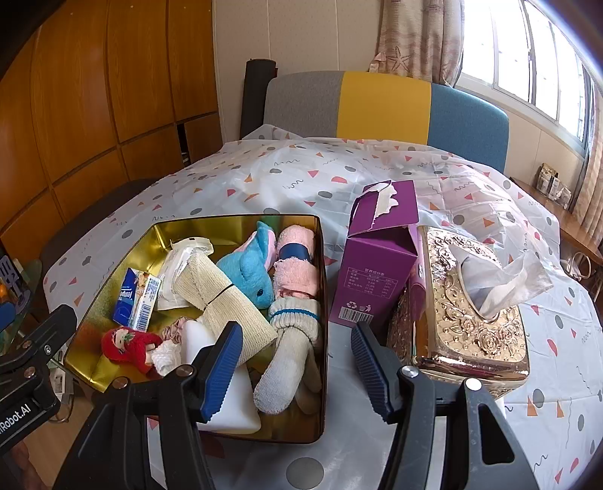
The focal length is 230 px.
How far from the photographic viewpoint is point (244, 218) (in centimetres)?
33.2

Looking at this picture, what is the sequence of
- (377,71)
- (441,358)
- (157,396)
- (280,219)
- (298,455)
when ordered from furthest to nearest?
(377,71)
(280,219)
(298,455)
(441,358)
(157,396)

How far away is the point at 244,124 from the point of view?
1078 mm

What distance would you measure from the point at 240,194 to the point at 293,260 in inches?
11.57

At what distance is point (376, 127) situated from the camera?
0.780 m

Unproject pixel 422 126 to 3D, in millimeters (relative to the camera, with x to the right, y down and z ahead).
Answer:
(498, -539, 695)

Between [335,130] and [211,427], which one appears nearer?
[211,427]

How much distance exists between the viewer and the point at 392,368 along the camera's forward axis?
0.248ft

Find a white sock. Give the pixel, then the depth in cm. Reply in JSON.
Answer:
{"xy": [290, 357], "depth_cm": 17.7}

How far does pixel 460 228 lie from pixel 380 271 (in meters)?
0.381

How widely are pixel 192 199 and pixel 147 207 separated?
0.471 ft

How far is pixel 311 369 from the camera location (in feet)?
0.598

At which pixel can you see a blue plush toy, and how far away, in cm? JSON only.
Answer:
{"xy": [252, 277], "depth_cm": 21.8}

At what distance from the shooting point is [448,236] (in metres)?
0.205

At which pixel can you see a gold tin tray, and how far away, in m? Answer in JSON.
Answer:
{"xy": [112, 279], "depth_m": 0.243}

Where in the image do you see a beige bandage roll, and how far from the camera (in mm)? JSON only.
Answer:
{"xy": [222, 301], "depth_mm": 192}

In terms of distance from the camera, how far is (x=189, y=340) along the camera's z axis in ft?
0.547

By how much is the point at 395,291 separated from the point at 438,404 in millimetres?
139

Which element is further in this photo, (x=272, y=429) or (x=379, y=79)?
(x=379, y=79)

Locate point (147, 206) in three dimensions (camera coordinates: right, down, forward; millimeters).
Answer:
(-404, -153, 521)

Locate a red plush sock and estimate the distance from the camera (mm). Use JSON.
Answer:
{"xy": [130, 345], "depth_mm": 175}

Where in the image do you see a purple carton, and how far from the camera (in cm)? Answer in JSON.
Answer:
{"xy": [377, 259], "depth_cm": 17.6}

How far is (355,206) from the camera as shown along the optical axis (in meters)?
0.217
